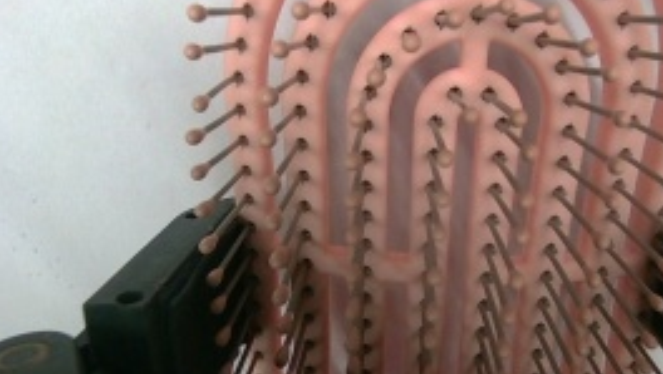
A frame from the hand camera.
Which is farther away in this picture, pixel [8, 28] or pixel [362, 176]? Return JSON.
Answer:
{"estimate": "pixel [8, 28]"}
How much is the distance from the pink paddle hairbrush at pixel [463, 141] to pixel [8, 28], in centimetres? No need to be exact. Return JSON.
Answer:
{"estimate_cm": 9}
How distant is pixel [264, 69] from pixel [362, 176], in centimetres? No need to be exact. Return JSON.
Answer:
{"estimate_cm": 2}
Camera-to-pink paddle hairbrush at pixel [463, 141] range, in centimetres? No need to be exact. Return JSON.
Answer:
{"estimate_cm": 7}
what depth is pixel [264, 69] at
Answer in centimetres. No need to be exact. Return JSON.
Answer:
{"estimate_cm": 7}
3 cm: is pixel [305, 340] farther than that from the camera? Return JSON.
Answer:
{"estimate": true}
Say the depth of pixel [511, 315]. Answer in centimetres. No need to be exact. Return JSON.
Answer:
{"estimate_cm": 8}
